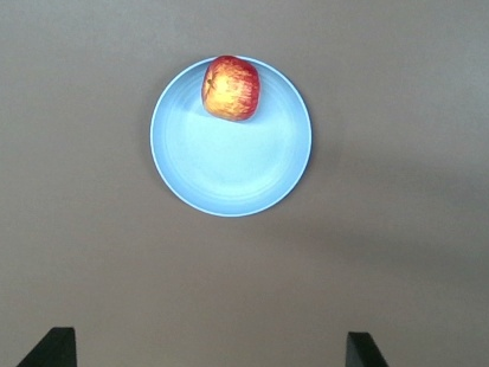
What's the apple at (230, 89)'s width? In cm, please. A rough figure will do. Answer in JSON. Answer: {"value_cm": 7}
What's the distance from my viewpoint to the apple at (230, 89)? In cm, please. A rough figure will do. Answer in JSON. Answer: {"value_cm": 52}
